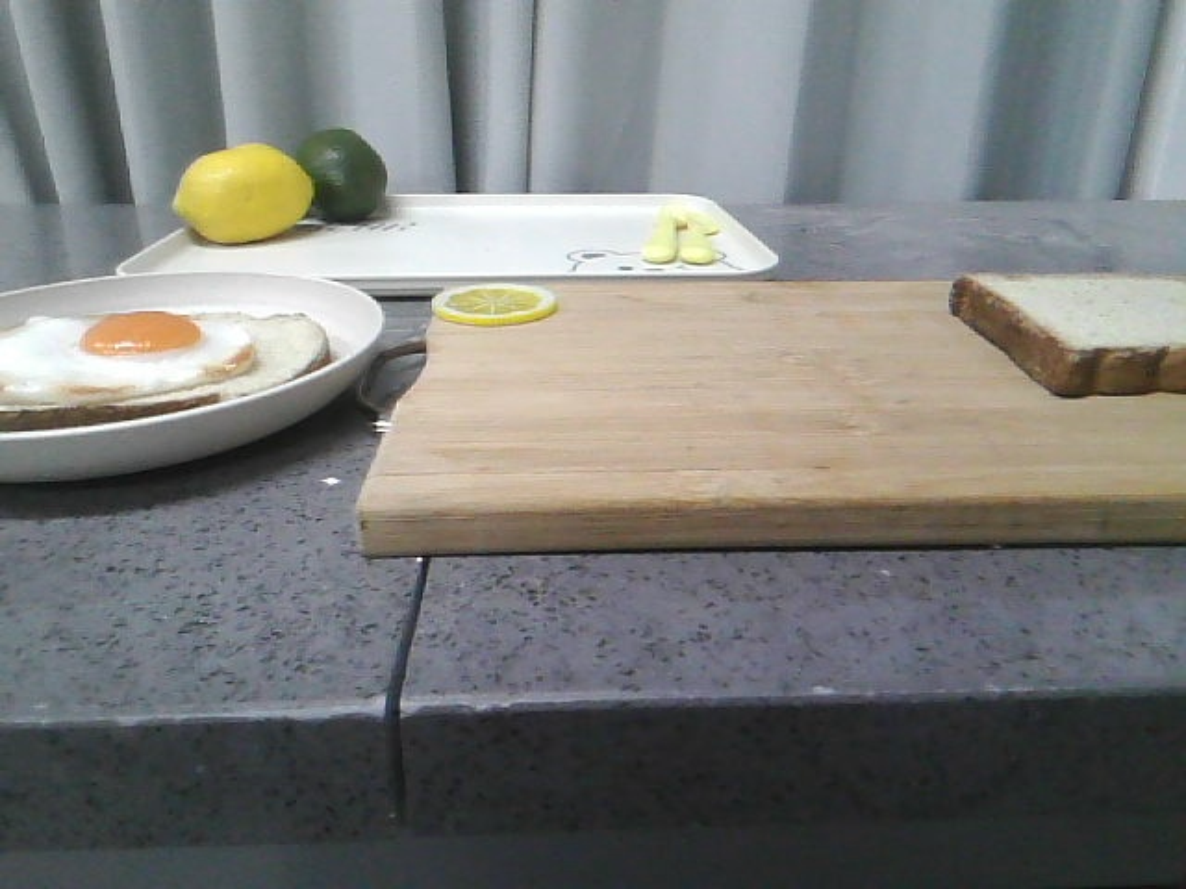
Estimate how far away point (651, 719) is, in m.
0.209
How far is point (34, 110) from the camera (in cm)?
79.9
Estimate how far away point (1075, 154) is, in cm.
80.1
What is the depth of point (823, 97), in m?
0.815
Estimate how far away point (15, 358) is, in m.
0.331
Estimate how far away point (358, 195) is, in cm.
66.5
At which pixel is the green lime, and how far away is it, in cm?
(347, 169), 65.6 cm
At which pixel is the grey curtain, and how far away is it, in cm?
(104, 102), 85.2 cm
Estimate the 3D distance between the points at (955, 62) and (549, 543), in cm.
71.0
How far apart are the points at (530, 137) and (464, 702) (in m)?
0.650
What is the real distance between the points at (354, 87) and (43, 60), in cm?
24.7
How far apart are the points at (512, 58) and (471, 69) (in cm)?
5.4
